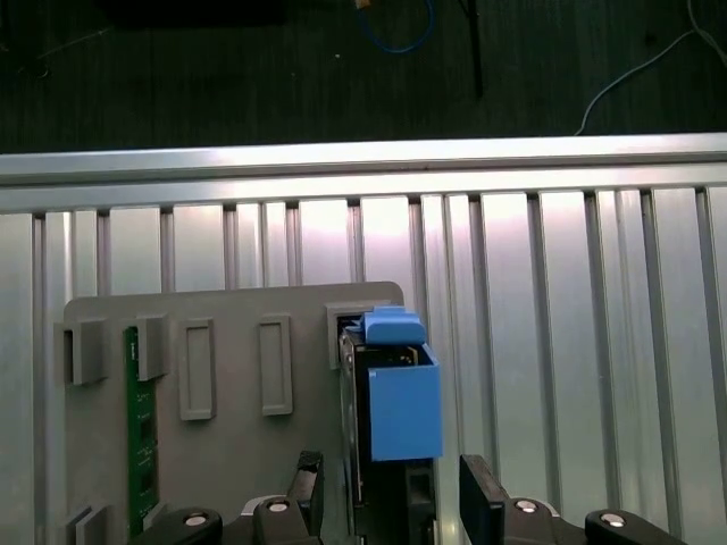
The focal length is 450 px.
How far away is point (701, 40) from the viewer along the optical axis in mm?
1237

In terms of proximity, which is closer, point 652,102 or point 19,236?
point 19,236

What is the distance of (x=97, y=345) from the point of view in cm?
25.9

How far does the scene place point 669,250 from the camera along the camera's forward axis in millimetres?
301

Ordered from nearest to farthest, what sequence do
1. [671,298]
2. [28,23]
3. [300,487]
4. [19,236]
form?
[300,487], [19,236], [671,298], [28,23]

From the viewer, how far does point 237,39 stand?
113.2 cm

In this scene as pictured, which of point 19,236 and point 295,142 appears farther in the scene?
point 295,142

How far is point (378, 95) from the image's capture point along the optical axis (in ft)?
3.767

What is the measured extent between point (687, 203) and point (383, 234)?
21.1 centimetres

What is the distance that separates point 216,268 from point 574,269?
23.3 cm

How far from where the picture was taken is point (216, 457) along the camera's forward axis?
0.879ft

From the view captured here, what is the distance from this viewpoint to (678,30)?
4.050 feet

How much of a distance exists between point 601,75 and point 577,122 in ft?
0.502

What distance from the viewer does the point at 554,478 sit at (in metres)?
0.289

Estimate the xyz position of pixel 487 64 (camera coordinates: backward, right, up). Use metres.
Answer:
(-1.181, 0.328, 0.566)

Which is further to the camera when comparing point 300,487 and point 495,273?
point 495,273

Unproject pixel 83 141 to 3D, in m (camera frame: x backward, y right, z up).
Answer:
(-1.097, -0.692, 0.338)

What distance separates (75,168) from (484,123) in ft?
3.518

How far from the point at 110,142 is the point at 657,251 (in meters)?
1.190

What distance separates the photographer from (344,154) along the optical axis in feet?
0.951

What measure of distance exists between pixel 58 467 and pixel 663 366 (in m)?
0.390

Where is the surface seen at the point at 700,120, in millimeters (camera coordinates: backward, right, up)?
(-1221, 924, 432)

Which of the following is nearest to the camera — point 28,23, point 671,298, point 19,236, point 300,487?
point 300,487
